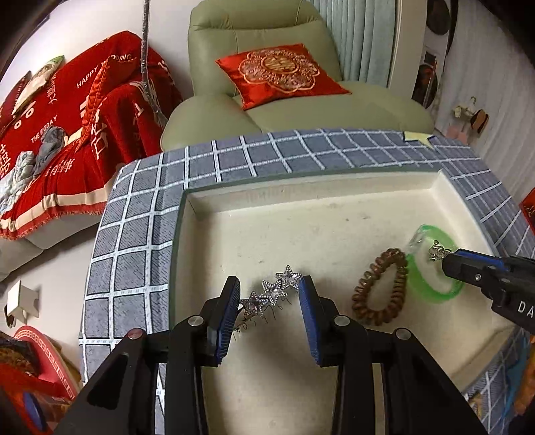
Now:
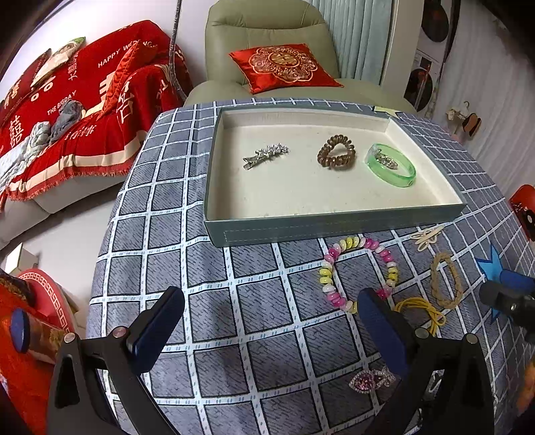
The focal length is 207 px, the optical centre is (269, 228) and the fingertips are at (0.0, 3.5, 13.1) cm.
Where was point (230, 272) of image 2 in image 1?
out of view
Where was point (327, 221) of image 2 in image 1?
out of view
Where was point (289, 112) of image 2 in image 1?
[298, 183]
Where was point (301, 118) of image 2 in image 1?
[318, 188]
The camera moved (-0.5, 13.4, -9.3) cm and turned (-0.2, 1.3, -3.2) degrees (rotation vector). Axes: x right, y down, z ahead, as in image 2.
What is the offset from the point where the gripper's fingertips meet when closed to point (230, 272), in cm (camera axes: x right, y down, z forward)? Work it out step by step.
In image 1: out of view, so can't triangulate
Depth ≈ 15.3 cm
Right of the camera ≈ -3.0 cm
Down from the camera ≈ 3.4 cm
From the fingertips = (right, down, depth) - fingertips = (-3.0, 3.4, 15.3) - (0.0, 3.5, 13.1) = (-3.0, -0.1, 2.2) cm
Between the fingers? no
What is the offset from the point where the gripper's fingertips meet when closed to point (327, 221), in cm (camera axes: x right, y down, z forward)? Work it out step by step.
In image 1: out of view, so can't triangulate
Depth ≈ 15.0 cm
Right of the camera = (x - centre x) * depth / focal length = (327 - 269) * 15.0 / 207 = 4.2 cm
Down from the camera = (y - centre y) * depth / focal length = (221 - 228) * 15.0 / 207 = -0.5 cm
From the fingertips = (right, down, depth) - fingertips = (4.2, -0.5, 15.0) - (0.0, 3.5, 13.1) = (4.2, -4.0, 1.9) cm
Between the fingers? no
